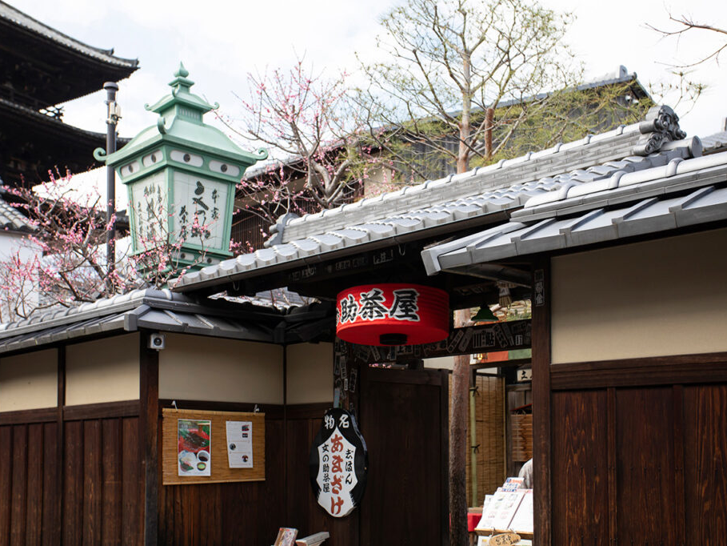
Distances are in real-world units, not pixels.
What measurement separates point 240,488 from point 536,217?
6094 mm

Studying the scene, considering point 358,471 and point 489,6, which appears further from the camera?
point 489,6

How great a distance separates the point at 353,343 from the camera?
1022 cm

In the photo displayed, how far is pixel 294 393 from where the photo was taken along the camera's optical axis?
36.5ft

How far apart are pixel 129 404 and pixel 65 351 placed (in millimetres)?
1923

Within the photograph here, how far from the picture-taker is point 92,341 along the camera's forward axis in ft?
35.5

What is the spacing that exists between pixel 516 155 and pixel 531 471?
7.31 m

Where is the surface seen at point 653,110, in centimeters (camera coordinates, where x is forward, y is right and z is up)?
(779, 281, 158)

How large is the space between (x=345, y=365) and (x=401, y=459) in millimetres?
1481

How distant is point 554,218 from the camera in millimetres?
6193

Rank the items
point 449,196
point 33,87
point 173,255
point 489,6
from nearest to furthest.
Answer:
point 449,196, point 173,255, point 489,6, point 33,87

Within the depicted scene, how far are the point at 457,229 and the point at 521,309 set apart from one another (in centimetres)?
967

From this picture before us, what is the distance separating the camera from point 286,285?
32.5 feet

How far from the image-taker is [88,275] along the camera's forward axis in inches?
695

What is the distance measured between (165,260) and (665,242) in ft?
26.9

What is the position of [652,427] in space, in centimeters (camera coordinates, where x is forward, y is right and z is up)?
(574, 207, -110)

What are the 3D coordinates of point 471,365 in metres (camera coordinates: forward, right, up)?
(15.02, 2.03, -1.73)

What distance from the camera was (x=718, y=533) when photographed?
5333mm

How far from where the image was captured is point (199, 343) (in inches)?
411

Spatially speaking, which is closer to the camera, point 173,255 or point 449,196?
point 449,196

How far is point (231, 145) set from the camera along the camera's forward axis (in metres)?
13.3

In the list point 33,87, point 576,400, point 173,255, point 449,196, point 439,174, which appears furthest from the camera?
point 33,87
